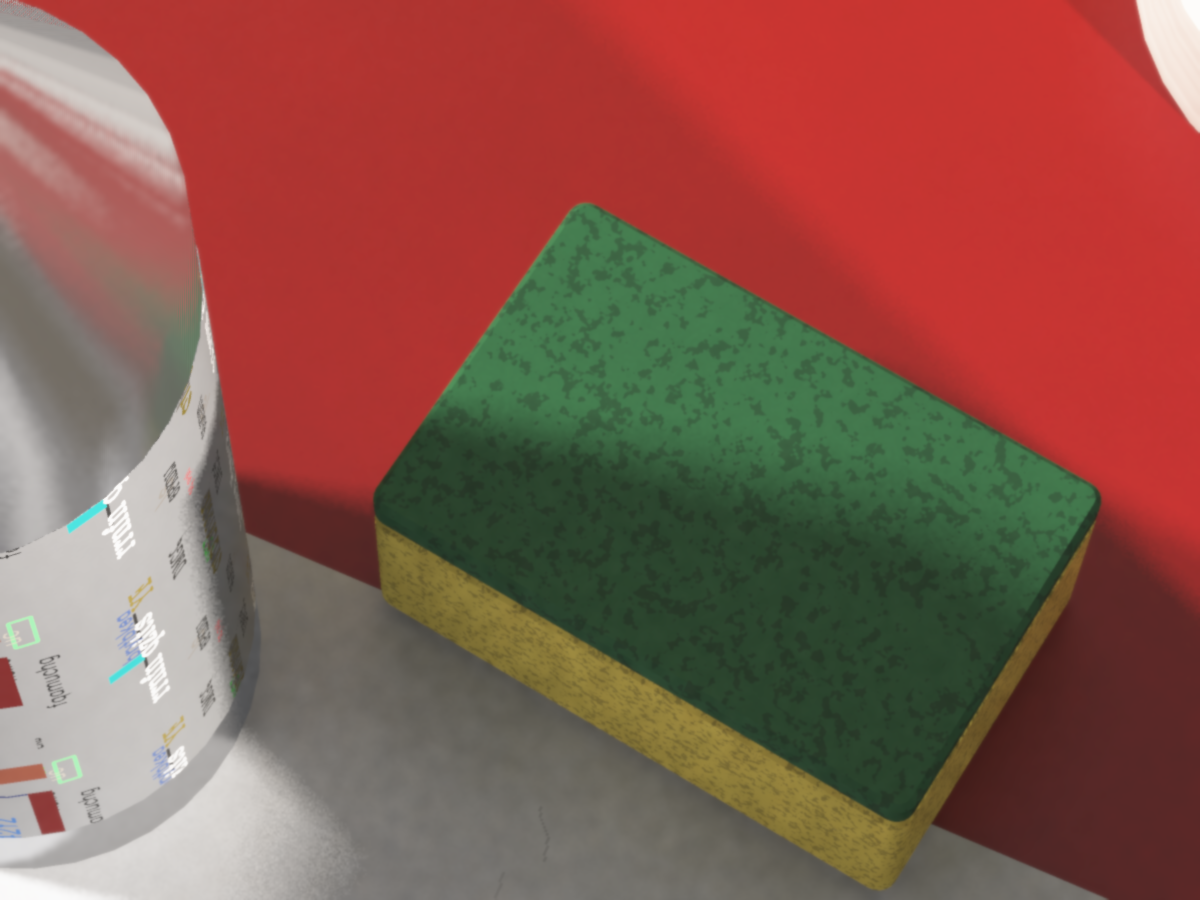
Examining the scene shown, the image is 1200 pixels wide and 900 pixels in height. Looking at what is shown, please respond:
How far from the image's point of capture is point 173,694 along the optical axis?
0.57 meters

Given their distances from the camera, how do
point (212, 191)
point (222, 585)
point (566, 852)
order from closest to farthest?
point (222, 585) → point (566, 852) → point (212, 191)

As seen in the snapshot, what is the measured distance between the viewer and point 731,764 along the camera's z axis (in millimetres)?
595

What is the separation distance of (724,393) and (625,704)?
1.88 inches

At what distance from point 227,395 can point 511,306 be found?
0.198 ft

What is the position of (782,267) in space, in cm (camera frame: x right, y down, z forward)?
(2.9, -2.9, 65.0)

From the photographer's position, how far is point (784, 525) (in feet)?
1.93

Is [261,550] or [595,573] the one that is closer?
[595,573]

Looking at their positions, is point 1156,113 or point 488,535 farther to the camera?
point 1156,113

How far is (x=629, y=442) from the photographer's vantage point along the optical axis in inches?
23.38

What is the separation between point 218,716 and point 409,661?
0.04 m

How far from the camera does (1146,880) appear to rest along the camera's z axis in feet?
2.00

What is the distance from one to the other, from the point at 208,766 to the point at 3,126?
0.557 ft

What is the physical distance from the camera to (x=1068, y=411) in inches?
25.24

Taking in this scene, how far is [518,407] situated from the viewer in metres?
0.60

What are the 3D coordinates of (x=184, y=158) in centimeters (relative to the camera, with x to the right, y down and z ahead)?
(-6.6, -4.7, 65.6)

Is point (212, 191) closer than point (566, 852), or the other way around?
point (566, 852)

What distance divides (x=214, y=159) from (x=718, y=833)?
0.14 m

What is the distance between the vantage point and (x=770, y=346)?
0.60 metres

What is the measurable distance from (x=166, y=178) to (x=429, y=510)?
109 millimetres

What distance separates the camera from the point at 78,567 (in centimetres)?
51.3

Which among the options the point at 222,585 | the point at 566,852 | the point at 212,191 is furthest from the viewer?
the point at 212,191

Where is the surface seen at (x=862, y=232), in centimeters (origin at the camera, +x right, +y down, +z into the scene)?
(4.2, -3.5, 65.3)
